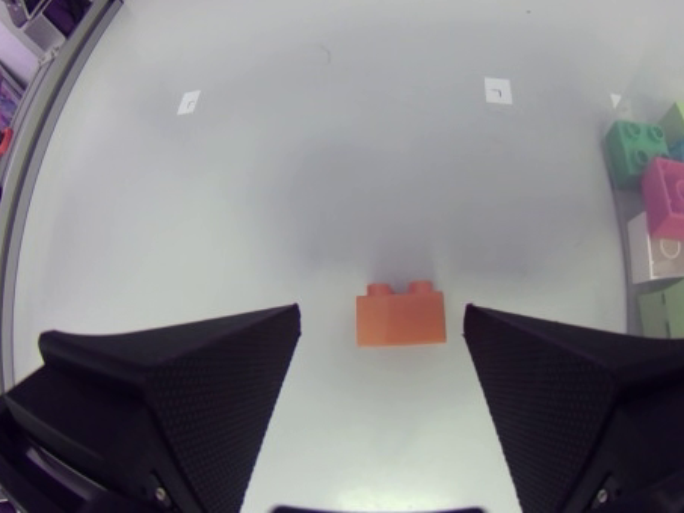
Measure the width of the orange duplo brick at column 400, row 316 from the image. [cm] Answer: ~1.9cm
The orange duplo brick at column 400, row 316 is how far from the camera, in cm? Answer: ~11.8cm
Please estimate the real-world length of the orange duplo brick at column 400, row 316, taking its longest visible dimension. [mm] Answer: ~30mm
